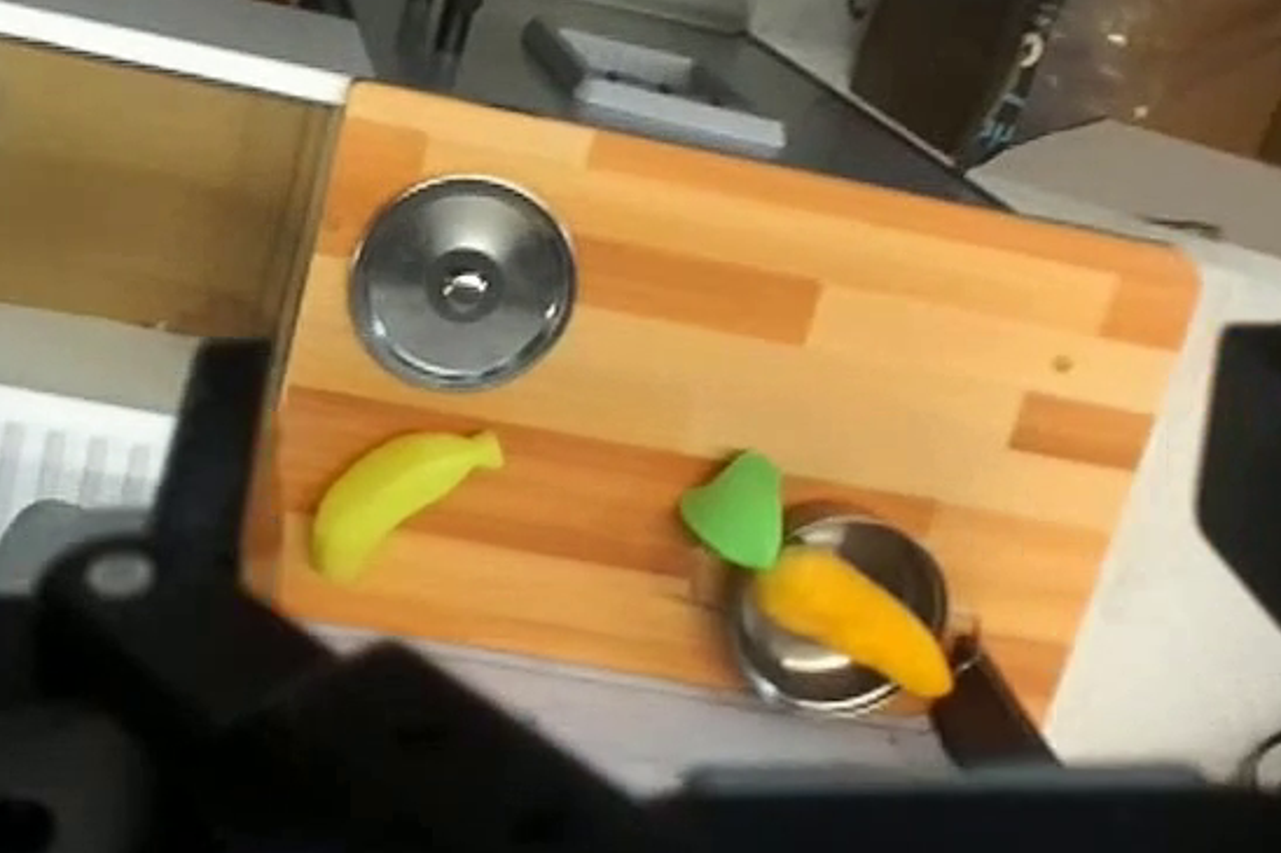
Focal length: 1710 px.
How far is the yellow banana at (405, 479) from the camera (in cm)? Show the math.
Real span: about 8.3 cm
Edge pixels: (314, 553), (462, 434)
Span in pixels = sqrt((462 - 314)^2 + (553 - 434)^2) = 190 px
Depth = focal length * real span / span in pixels = 1710 * 8.3 / 190 = 74.7 cm
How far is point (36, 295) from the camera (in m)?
0.835
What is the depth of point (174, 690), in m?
0.100
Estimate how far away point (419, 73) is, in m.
0.777
